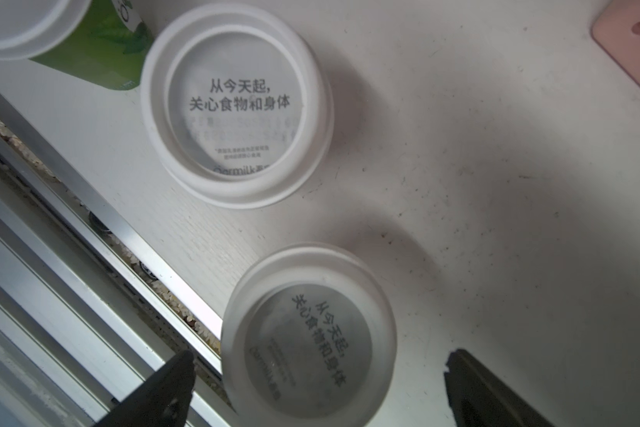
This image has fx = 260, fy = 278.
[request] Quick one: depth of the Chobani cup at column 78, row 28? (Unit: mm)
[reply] 109 millimeters
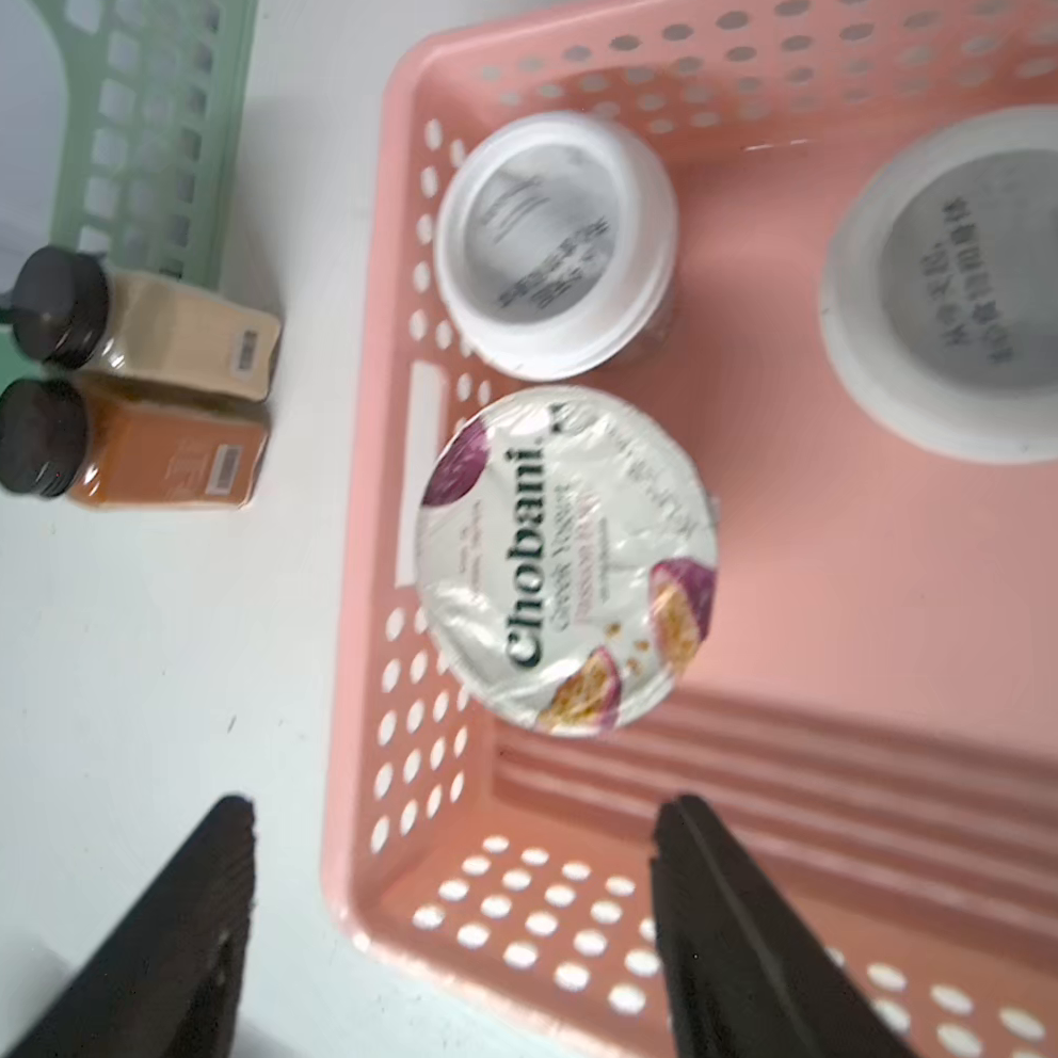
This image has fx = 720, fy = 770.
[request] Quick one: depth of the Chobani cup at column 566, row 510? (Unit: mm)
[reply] 213 millimeters
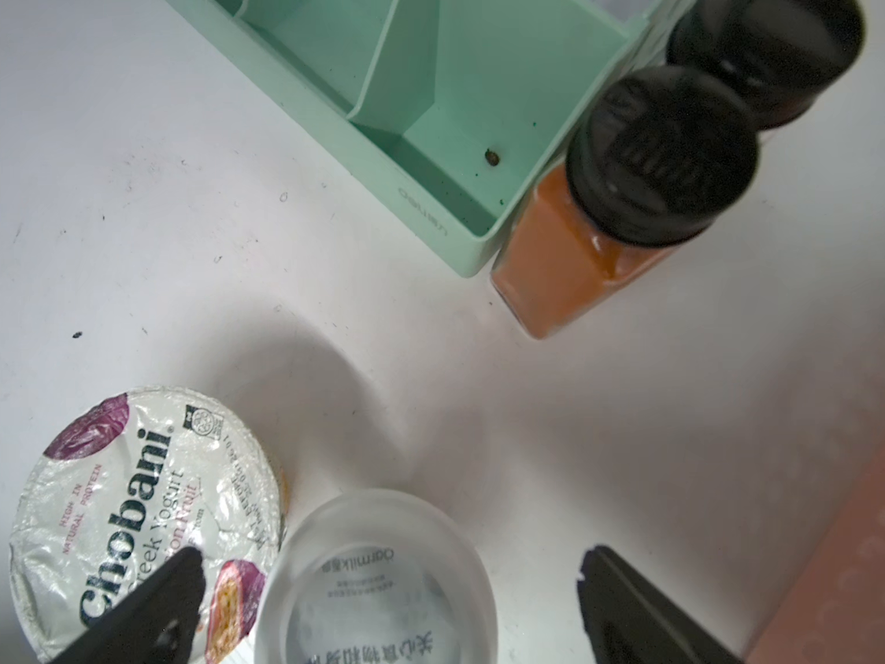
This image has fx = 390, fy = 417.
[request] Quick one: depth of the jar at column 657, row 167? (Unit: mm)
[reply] 98 millimeters
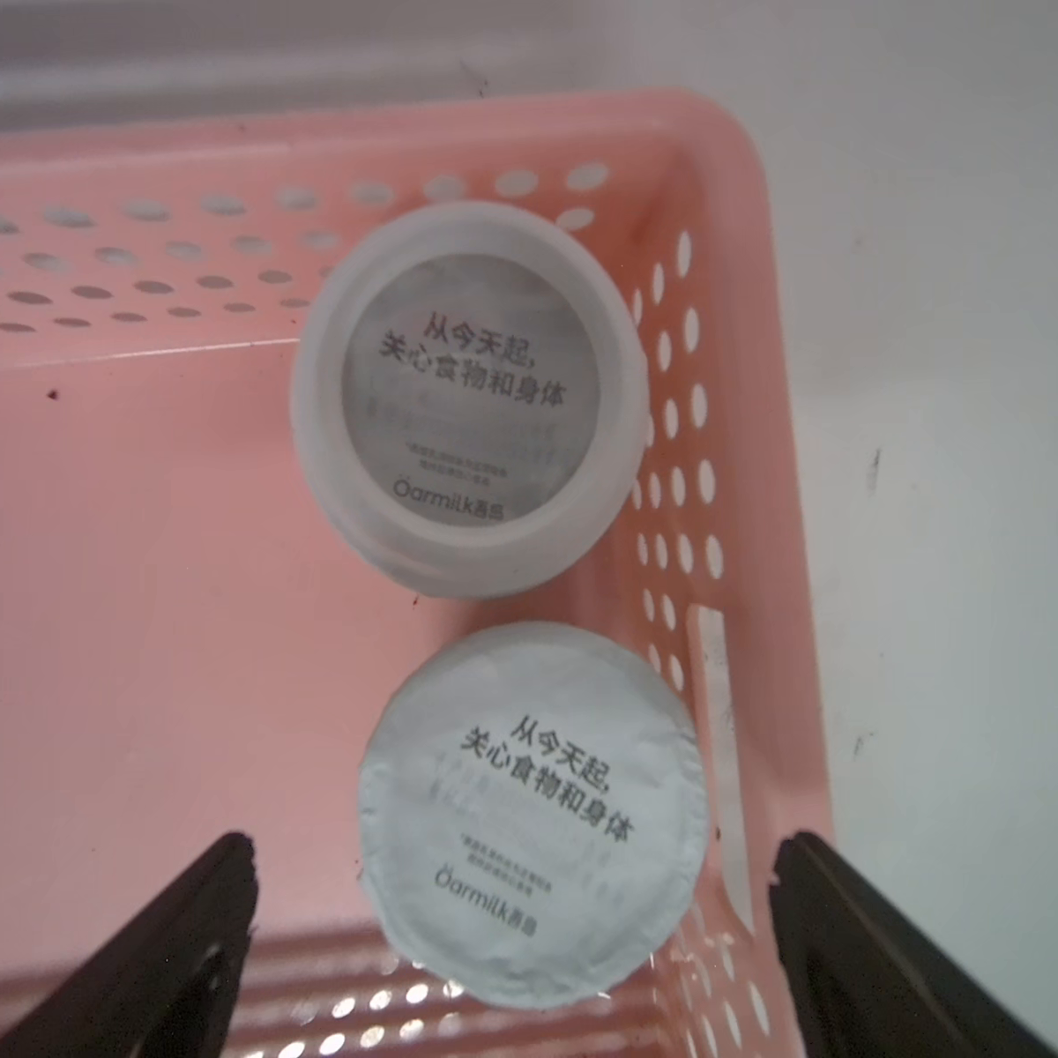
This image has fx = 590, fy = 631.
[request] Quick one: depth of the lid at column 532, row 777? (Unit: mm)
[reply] 109 millimeters
